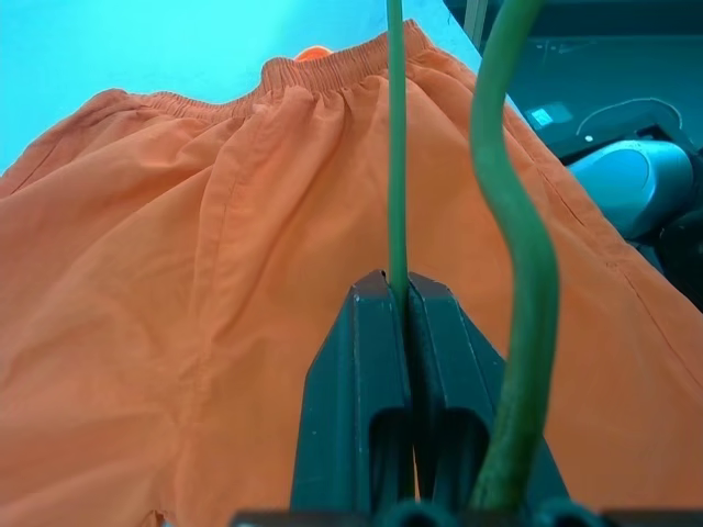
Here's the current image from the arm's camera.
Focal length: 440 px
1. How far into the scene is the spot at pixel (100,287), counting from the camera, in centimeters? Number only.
21
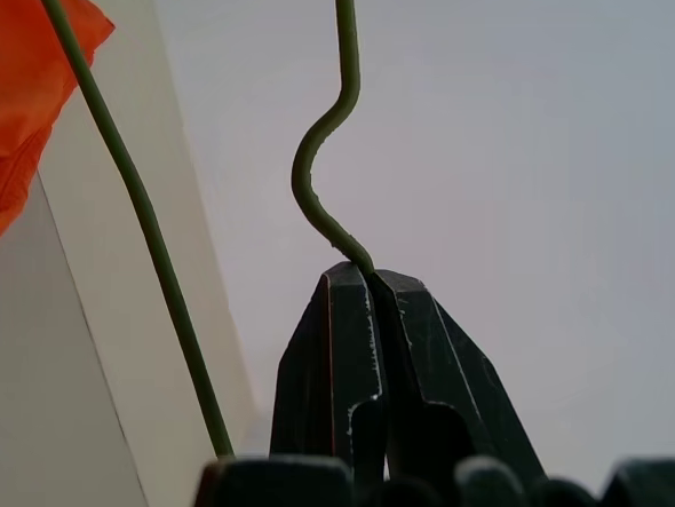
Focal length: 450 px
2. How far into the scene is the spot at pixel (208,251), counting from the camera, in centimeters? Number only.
65
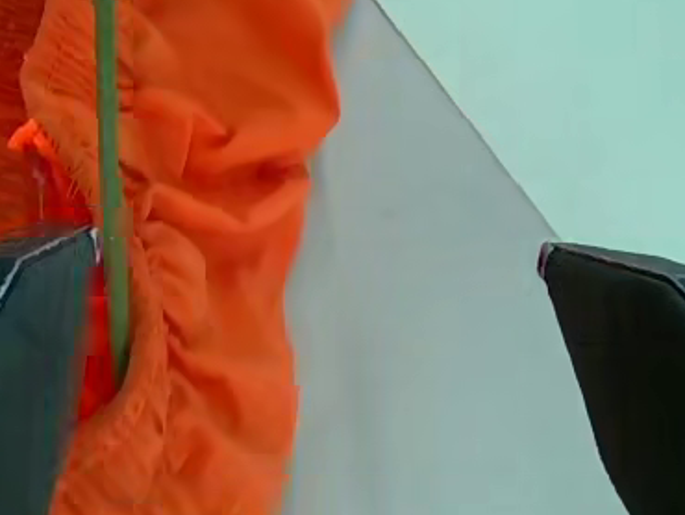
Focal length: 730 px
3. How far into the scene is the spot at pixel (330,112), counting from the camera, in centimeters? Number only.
29
